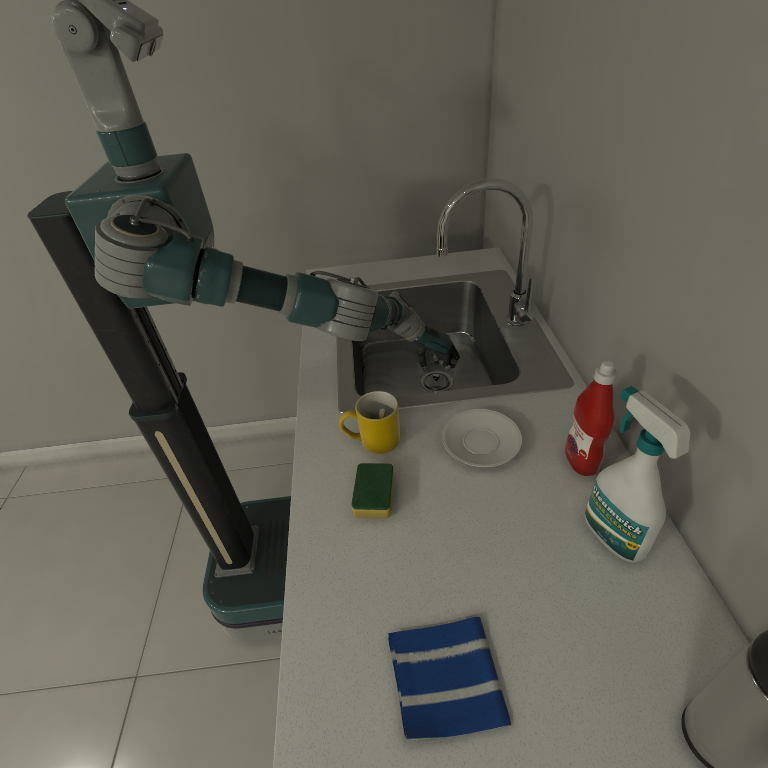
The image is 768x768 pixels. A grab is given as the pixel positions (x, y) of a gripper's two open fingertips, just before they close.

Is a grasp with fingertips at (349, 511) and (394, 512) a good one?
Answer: Yes

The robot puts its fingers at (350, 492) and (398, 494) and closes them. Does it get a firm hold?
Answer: Yes

